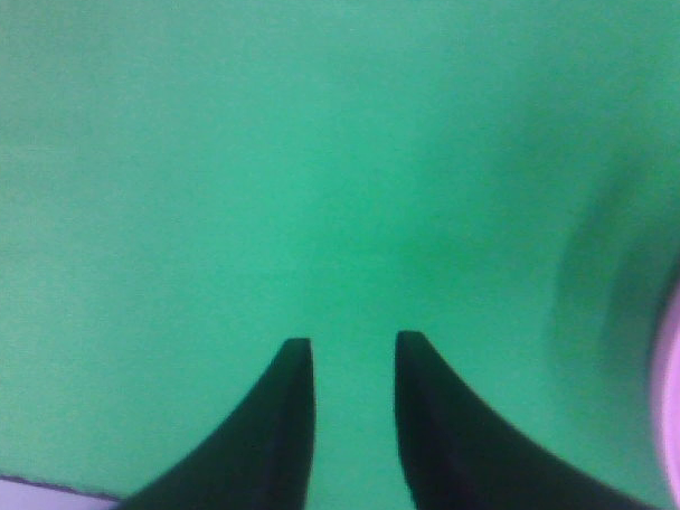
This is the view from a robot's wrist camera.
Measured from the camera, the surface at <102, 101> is 0.24 m away.
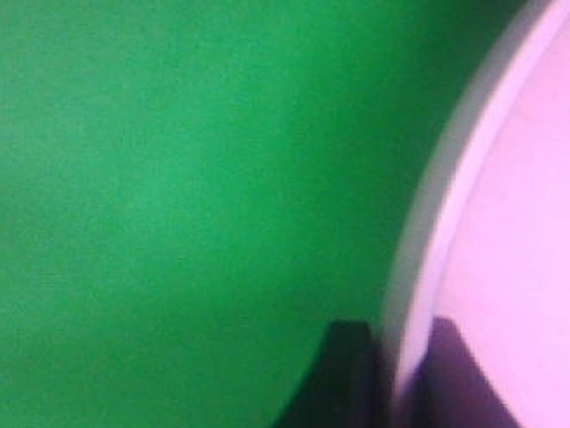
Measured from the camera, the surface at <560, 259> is 0.14 m away.
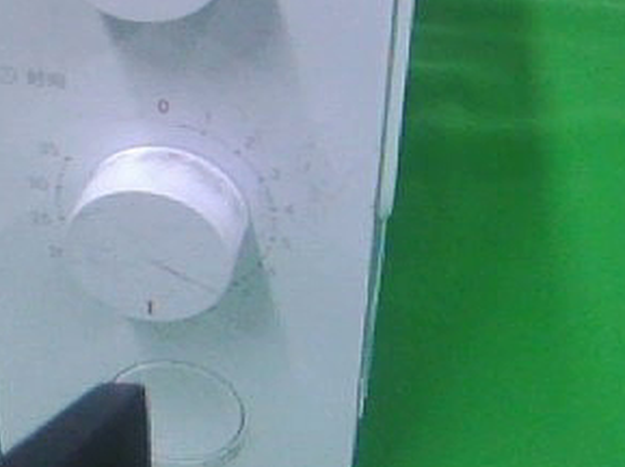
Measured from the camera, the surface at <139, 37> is 0.23 m away.
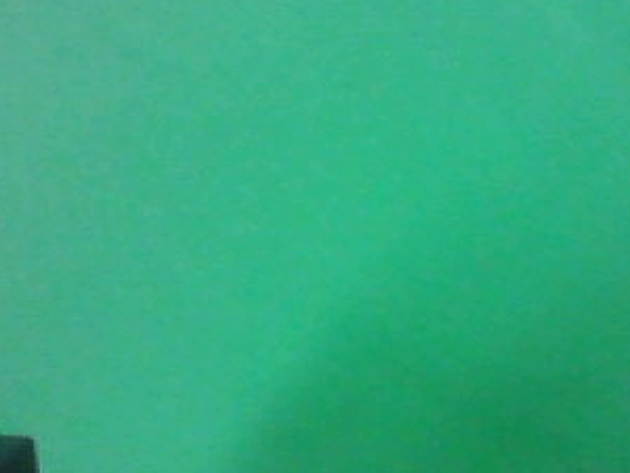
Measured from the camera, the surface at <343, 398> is 0.25 m away.
